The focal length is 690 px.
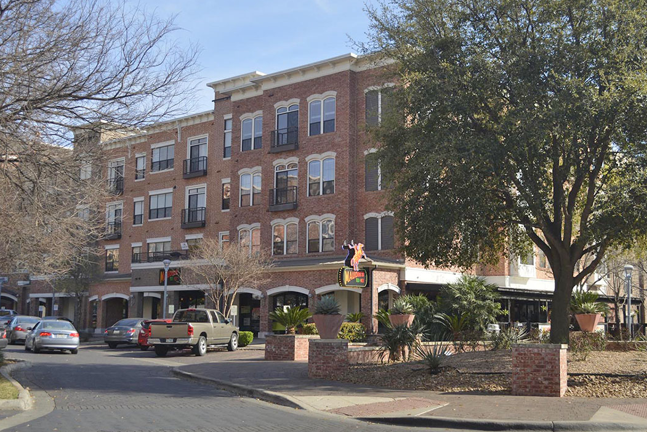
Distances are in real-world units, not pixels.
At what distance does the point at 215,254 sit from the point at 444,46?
1970cm

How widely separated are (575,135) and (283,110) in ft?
88.3

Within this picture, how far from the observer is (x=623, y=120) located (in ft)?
51.0

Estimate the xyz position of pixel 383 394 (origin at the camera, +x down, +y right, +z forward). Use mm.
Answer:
(3706, 1244, 14381)

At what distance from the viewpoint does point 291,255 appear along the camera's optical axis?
40.0 metres

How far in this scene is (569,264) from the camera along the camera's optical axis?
18.9 meters

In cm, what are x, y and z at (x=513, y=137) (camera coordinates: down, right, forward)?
(-186, 452, 1636)

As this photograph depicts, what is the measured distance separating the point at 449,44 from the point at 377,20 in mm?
2729

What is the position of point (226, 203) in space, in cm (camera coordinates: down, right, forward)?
(-81, -638, 4511)

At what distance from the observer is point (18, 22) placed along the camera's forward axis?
523 inches

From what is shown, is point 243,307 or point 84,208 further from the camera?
point 243,307

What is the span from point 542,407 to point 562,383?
1.60m

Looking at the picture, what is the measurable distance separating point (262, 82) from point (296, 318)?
21.3m

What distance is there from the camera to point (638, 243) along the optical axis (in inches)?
790

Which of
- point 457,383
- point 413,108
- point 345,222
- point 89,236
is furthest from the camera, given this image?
point 345,222

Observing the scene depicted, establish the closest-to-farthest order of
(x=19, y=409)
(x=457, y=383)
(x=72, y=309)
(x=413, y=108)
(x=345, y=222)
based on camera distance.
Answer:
(x=19, y=409)
(x=457, y=383)
(x=413, y=108)
(x=345, y=222)
(x=72, y=309)

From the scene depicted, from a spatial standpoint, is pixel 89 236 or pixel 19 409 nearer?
pixel 19 409

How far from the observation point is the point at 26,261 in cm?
1936

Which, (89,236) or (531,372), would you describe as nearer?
(531,372)

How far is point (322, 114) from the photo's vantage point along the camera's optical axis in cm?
3945

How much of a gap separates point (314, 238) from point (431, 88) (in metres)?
22.5

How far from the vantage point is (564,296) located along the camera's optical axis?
61.5 feet

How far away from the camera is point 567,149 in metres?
17.2
